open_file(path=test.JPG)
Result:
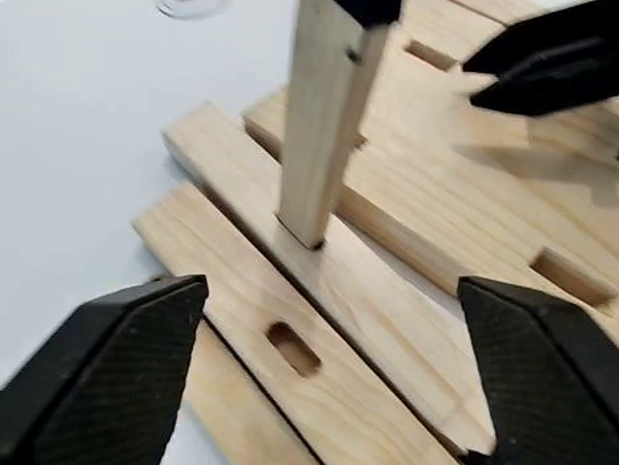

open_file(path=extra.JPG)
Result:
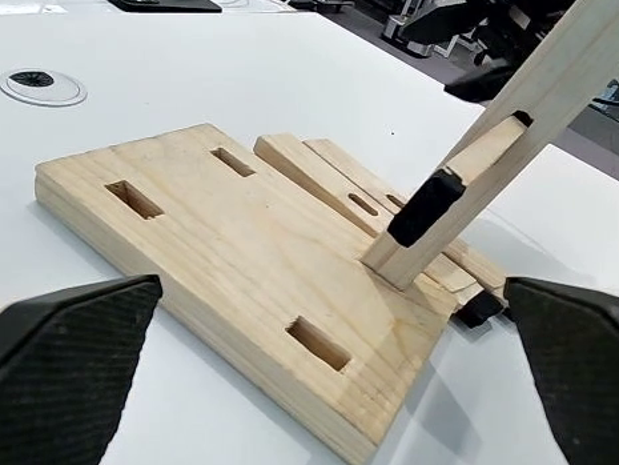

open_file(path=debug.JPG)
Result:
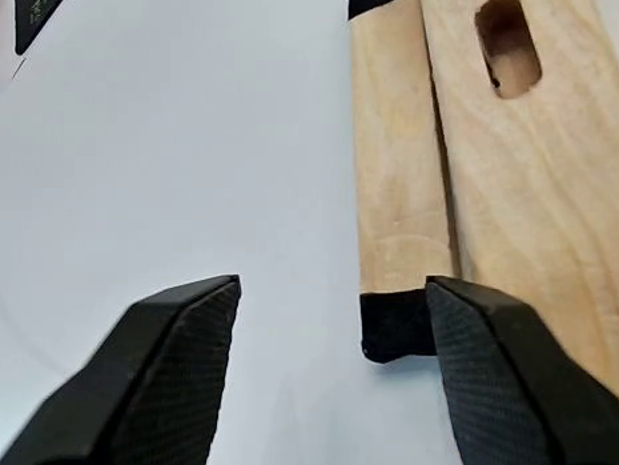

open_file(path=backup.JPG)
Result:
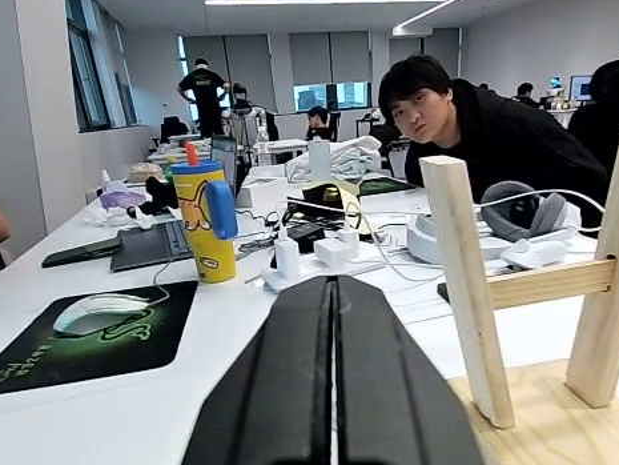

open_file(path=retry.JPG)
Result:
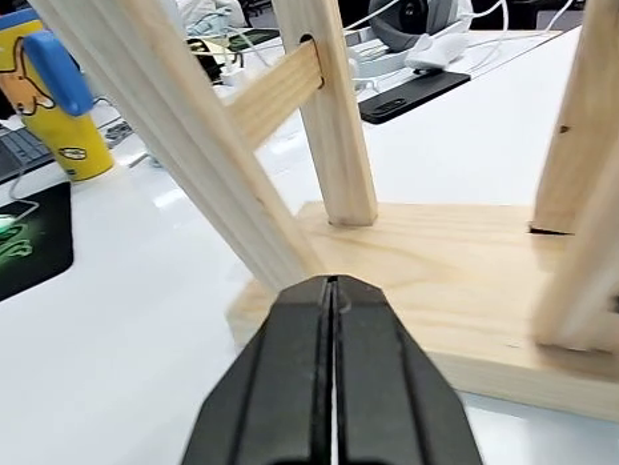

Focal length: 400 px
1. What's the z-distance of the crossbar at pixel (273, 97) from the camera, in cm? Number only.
19
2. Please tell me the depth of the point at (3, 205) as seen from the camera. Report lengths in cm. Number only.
61
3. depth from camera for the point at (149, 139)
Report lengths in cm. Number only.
15
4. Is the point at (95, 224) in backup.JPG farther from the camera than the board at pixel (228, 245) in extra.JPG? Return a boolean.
true
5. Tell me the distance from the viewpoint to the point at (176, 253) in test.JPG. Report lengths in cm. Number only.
19
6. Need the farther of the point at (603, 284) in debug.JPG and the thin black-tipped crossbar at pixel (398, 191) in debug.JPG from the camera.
thin black-tipped crossbar at pixel (398, 191) in debug.JPG
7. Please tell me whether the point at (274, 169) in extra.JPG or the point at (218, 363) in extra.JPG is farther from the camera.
point at (274, 169) in extra.JPG
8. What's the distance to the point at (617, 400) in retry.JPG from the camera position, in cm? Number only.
16
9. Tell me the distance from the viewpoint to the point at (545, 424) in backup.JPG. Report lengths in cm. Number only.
26
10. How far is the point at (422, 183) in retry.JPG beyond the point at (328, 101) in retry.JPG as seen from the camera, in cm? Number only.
13
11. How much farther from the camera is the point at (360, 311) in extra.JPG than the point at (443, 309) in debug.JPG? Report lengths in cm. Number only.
14
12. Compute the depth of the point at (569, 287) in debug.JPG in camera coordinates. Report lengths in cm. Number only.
8
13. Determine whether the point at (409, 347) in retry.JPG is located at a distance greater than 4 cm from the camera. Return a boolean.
true
